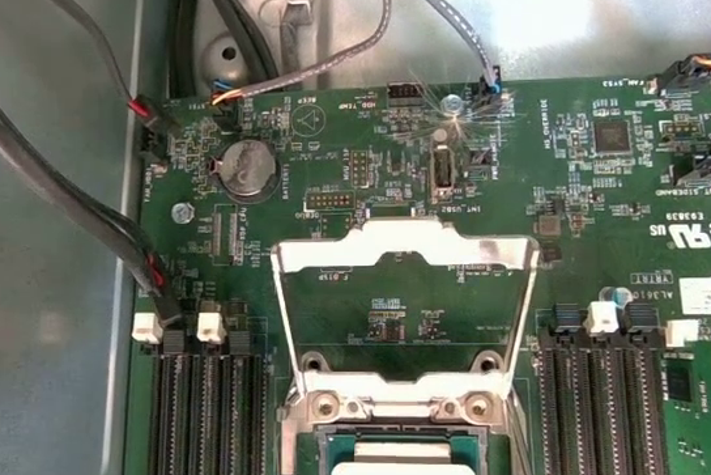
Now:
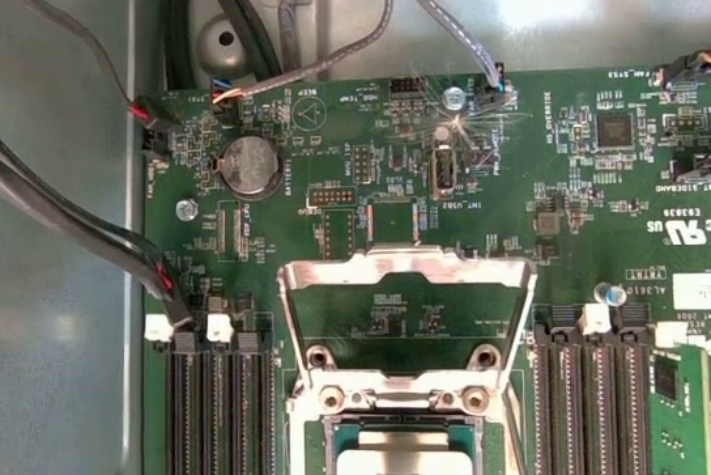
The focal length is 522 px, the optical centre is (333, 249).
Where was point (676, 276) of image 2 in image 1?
[683, 281]
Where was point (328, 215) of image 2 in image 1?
[326, 218]
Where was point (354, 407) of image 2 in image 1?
[350, 417]
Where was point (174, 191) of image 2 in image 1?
[171, 195]
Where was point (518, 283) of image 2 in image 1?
[520, 264]
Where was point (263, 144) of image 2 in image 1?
[261, 147]
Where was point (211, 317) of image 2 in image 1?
[202, 315]
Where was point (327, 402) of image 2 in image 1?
[321, 410]
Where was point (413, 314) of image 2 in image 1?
[412, 319]
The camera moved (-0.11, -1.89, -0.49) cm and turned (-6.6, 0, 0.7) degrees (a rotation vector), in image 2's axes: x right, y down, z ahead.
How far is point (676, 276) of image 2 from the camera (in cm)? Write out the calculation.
Match in image 1: (683, 281)
Lens distortion: small
Without the rotation = (683, 281) rotated by (6.6, 0, -0.7) degrees = (683, 217)
Shift in y = 217 - 276 = -59 px
Pixels from centre = 217 - 249 = -32 px
Depth = (focal length * move down - pixels from centre * move ahead) / shift = (522 * (-1.89) - (-32) * (-0.49)) / (-59) = (-986.58 - 15.68) / (-59) = -1002.26 / (-59) = 17.0 cm
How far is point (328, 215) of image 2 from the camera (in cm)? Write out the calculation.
Match in image 1: (326, 218)
Lens distortion: small
Without the rotation = (326, 218) rotated by (6.6, 0, -0.7) degrees = (325, 157)
Shift in y = 157 - 215 = -58 px
Pixels from centre = 157 - 249 = -92 px
Depth = (focal length * move down - pixels from centre * move ahead) / shift = (522 * (-1.89) - (-92) * (-0.49)) / (-58) = (-986.58 - 45.08) / (-58) = -1031.66 / (-58) = 17.8 cm
